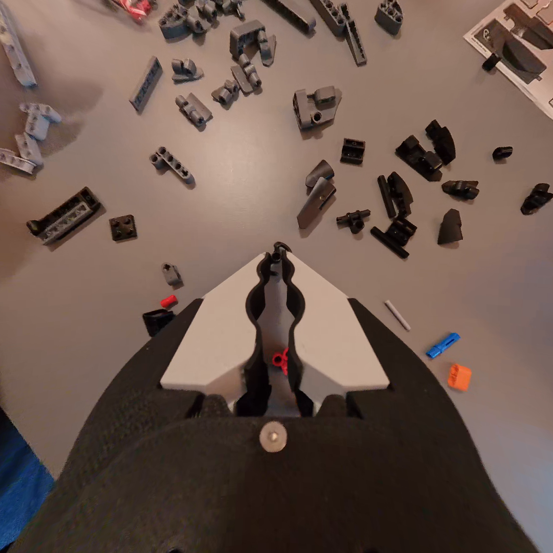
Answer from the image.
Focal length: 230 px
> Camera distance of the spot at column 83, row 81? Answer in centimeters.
18.1
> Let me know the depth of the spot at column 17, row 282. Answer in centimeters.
16.5
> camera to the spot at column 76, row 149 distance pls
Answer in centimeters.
17.5
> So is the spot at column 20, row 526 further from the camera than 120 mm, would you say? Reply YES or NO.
YES
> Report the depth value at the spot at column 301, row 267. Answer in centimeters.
11.5
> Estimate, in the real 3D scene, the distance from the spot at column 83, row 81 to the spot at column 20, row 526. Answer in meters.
0.420
